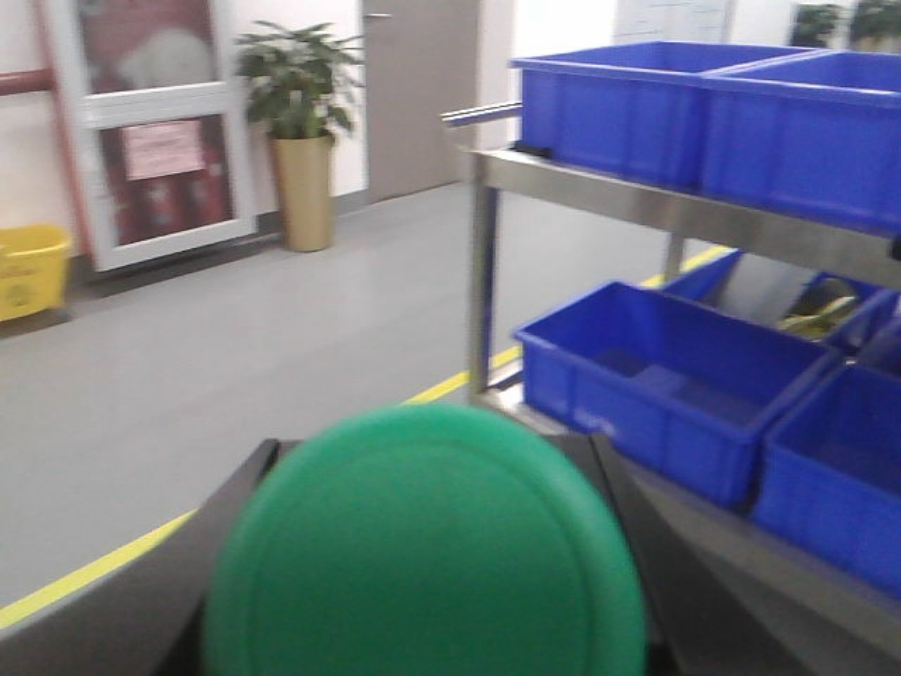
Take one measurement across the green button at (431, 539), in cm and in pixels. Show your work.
Real size ≈ 4.2 cm
Endpoints: (228, 539), (622, 539)
Size in pixels = 622 − 228 = 394 px
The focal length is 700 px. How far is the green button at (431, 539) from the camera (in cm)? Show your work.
Depth = focal length × real size ÷ size in pixels = 700 × 4.2 ÷ 394 = 7.5 cm
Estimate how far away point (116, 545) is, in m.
1.630
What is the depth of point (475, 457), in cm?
7.7
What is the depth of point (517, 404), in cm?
140.4
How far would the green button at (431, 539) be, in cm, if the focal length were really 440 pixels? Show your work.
Depth = focal length × real size ÷ size in pixels = 440 × 4.2 ÷ 394 = 4.7 cm
